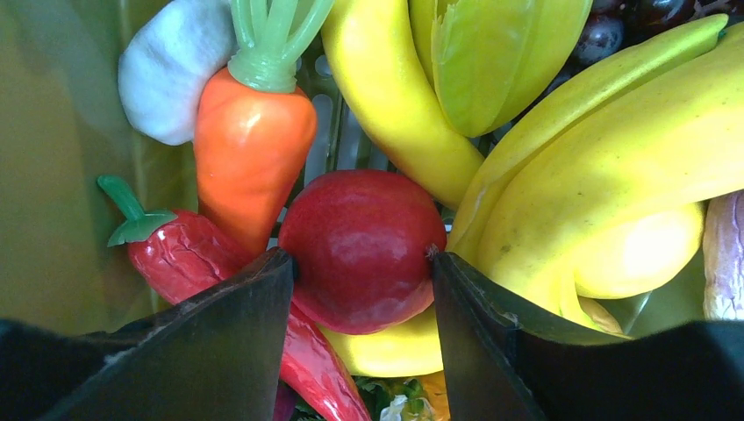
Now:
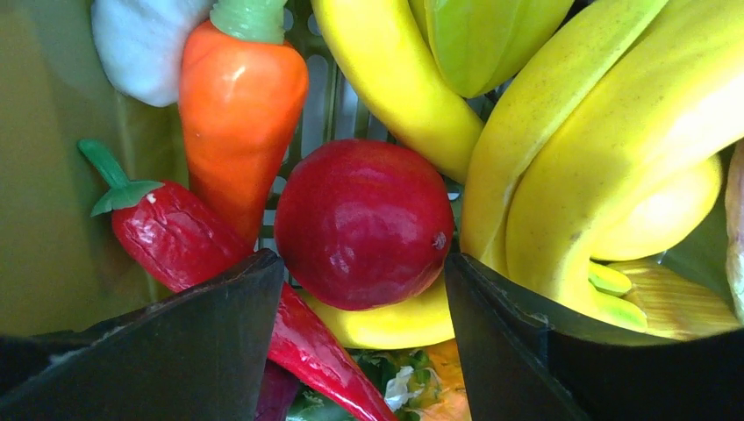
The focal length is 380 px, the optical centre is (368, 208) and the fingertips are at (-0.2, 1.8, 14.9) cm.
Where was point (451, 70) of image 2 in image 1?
[455, 114]
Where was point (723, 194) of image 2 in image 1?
[702, 240]
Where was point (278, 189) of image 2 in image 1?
[281, 218]
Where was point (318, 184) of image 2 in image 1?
[315, 211]
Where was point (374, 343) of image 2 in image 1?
[370, 371]
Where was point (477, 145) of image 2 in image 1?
[475, 176]
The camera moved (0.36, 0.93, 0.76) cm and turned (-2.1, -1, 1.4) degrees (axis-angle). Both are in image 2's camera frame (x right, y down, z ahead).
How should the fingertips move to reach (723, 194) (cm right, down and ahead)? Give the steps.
Same point in image 1: (702, 240)
Lens distortion: small
With the camera's turn undone = (702, 240) rotated by (2.1, 1, -1.4) degrees = (714, 218)
Shift in y = 218 - 194 = 24 px
Pixels from centre = 218 - 208 = 10 px
Depth = (focal length * move down - pixels from centre * move ahead) / shift = (380 * 0.93 - 10 * 0.76) / 24 = (353.4 - 7.6) / 24 = 345.8 / 24 = 14.4 cm
Right of the camera ≈ 13.6 cm
Down from the camera ≈ -0.6 cm
From the fingertips = (right, down, depth) - fingertips = (13.6, -0.6, 14.4) - (-0.2, 1.8, 14.9) = (13.8, -2.4, -0.5) cm
Would closing now pinch that exact spot? no
